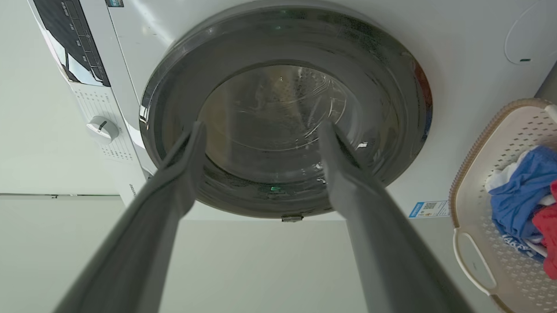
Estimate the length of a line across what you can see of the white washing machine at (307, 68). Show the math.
Real span ≈ 81.0 cm
Endpoints: (59, 68), (550, 68)
Span in the image = 550 − 59 = 491 px
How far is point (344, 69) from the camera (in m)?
0.416
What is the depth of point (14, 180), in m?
1.577
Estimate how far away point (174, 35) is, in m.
0.417
